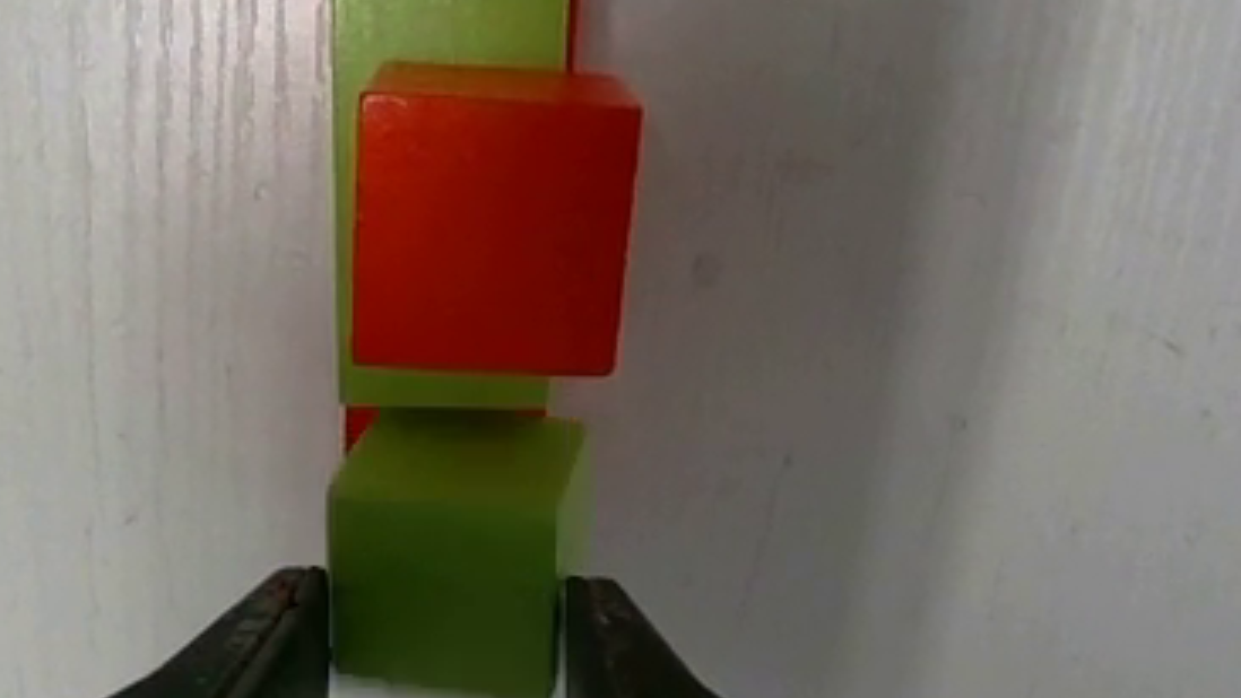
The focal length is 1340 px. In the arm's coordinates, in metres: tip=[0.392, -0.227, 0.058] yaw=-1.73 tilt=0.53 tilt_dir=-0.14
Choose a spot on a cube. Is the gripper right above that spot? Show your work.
Cube: at (449, 550)
Going straight down, the gripper lands at: (442, 606)
Error right in the picture ≈ 0.002 m
Error up in the picture ≈ 0.011 m
Picture right, in the arm's axes = (cos(yaw), sin(yaw)) = (cos(-1.73), sin(-1.73)) = (-0.159, -0.987)
Picture up, in the arm's axes = (-sin(yaw), cos(yaw)) = (0.987, -0.159)
Move = error right × picture right + error up × picture up = 0.002 × (-0.159, -0.987) + 0.011 × (0.987, -0.159) = (0.011, -0.004) m
Target = tip + move = (0.392, -0.227) + (0.011, -0.004) = (0.403, -0.231) m
Distance to move = √(0.011² + (-0.004)²) = 0.012 m
Lined up (within 0.02 m)? 0.012 < 0.02, so yes
